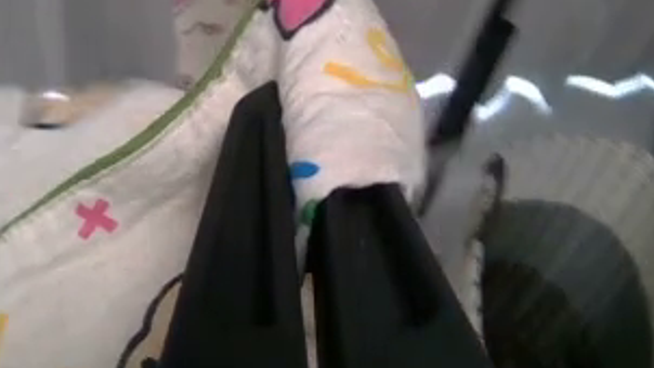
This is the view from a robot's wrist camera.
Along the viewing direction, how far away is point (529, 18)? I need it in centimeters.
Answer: Around 171.3cm.
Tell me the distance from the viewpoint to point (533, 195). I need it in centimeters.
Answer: 126.0cm from the camera.
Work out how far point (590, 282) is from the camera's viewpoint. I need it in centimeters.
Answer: The camera is 130.0cm from point (590, 282).
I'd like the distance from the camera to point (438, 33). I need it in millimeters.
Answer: 1695mm from the camera.
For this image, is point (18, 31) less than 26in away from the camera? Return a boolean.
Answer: False
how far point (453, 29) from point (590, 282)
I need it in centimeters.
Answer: About 68.7cm, straight-line.
